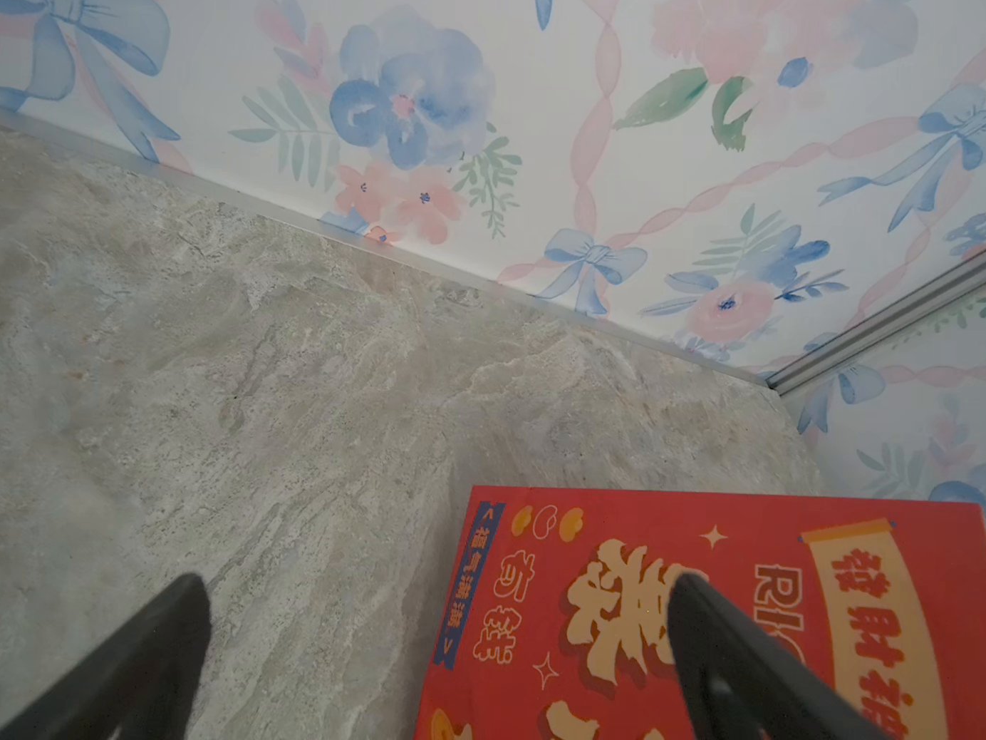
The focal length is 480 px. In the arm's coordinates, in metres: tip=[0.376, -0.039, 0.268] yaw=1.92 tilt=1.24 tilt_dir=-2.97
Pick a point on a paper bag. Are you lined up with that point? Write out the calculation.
Paper bag: at (755, 559)
Going straight down, the gripper lands at: (227, 722)
Error right in the picture ≈ 0.188 m
Error up in the picture ≈ 0.045 m
Picture right, in the arm's axes = (cos(yaw), sin(yaw)) = (cos(1.92), sin(1.92)) = (-0.342, 0.940)
Picture up, in the arm's axes = (-sin(yaw), cos(yaw)) = (-0.940, -0.342)
Move = error right * picture right + error up * picture up = 0.188 * (-0.342, 0.940) + 0.045 * (-0.940, -0.342) = (-0.107, 0.161) m
Target = tip + move = (0.376, -0.039) + (-0.107, 0.161) = (0.269, 0.122) m
Distance to move = sqrt((-0.107)^2 + 0.161^2) = 0.193 m
Lined up (within 0.02 m)? 0.193 >= 0.02, so no
